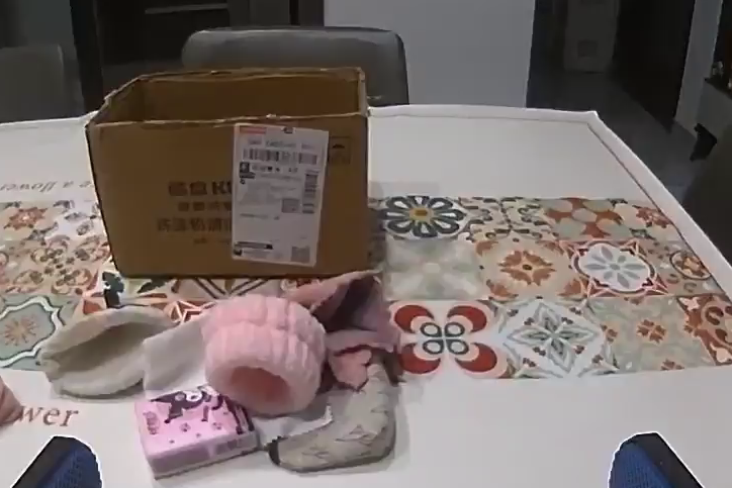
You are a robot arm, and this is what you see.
If a camera's view just spans the pink tissue pack, would the cardboard box at pixel (162, 138) at that same distance fit inside it too? Return JSON.
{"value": "no"}
If the cardboard box at pixel (162, 138) were pushed a little toward the left edge of the frame, would it get farther from the centre? Return JSON.
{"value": "yes"}
Is it false that the cardboard box at pixel (162, 138) is bigger than the pink tissue pack in real life? Return JSON.
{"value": "no"}
